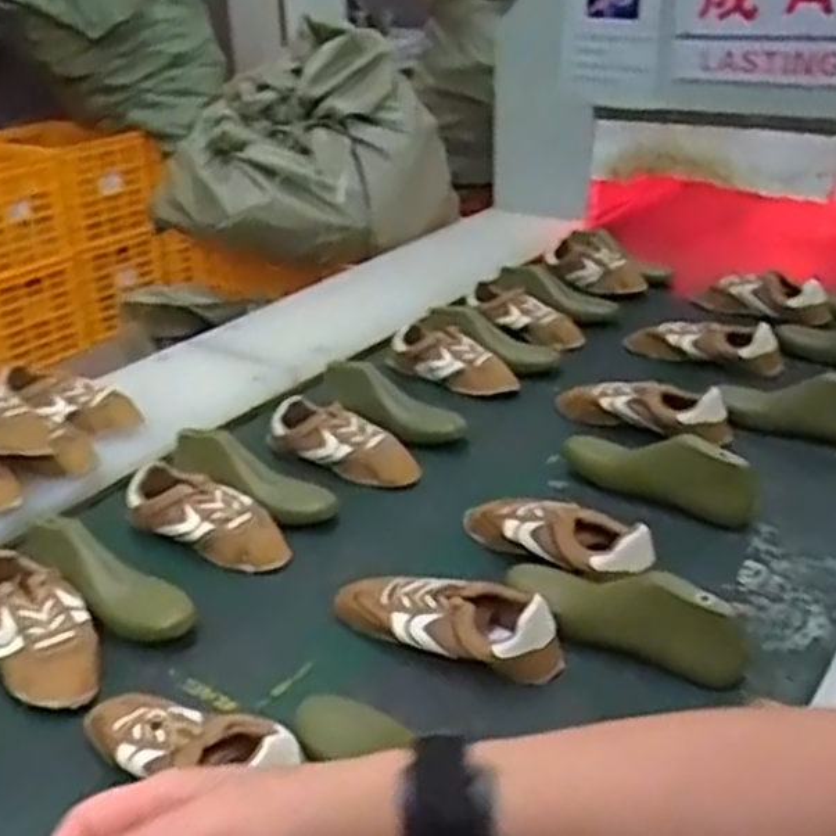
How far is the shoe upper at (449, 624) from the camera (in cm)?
99.2
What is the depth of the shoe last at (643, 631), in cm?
98.3
